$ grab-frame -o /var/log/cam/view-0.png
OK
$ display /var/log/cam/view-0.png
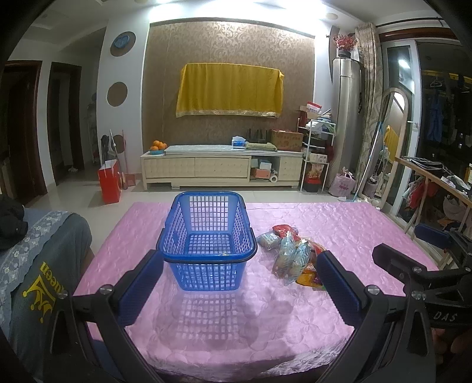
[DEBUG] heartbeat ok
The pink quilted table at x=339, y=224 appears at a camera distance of 60 centimeters.
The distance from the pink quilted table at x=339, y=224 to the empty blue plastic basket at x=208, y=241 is 48 centimeters.
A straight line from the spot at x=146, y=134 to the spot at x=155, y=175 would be 58 centimeters long.
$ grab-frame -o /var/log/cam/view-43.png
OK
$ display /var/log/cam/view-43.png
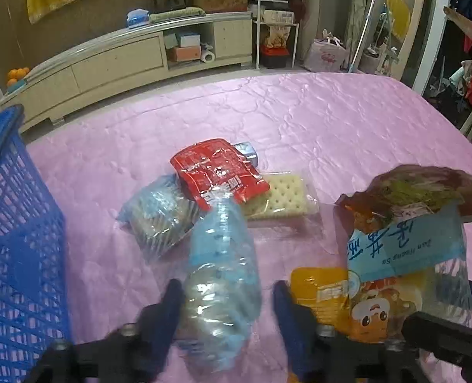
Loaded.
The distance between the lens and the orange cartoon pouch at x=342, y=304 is 14 centimeters.
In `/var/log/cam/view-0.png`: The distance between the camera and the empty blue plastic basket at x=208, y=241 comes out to 49 centimeters.
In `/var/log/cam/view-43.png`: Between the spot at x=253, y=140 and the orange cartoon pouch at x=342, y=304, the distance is 19 centimeters.
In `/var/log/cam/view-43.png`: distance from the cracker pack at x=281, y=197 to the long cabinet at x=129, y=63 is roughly 140 centimeters
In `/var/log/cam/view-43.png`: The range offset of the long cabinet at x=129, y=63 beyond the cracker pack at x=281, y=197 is 97 centimeters.
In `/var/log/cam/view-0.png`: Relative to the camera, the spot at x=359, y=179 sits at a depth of 183 centimeters.
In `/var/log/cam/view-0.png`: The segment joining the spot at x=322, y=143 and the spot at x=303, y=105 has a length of 56 centimeters.
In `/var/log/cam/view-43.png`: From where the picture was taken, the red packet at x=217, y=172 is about 20 centimeters away.
